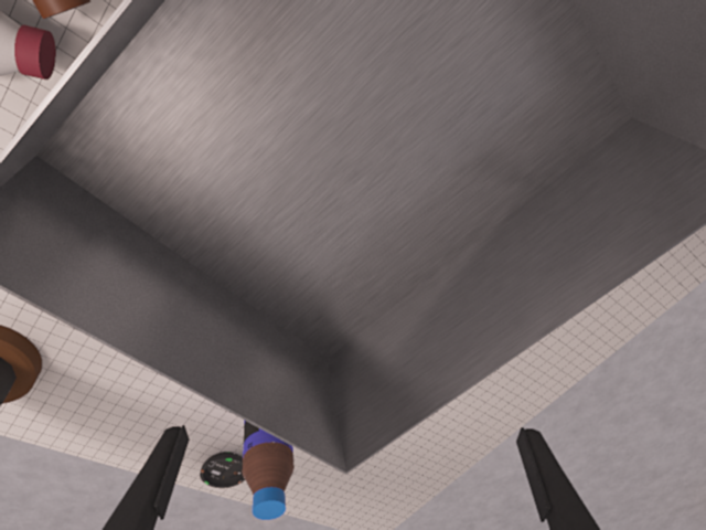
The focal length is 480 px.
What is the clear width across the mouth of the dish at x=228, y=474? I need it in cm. 5.0
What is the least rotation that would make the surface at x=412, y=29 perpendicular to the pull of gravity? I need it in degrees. 0
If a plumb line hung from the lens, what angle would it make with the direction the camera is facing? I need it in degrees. 34
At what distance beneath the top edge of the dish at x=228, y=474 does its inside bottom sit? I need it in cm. 1.1
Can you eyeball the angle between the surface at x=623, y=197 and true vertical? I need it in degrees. 0
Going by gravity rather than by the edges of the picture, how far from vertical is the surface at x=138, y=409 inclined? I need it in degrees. 90
